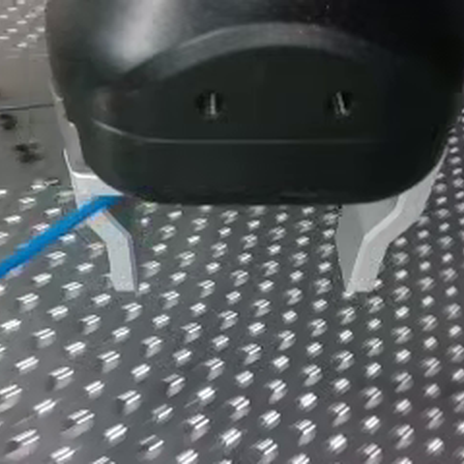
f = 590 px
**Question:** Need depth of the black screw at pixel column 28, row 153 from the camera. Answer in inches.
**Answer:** 12.6 inches.

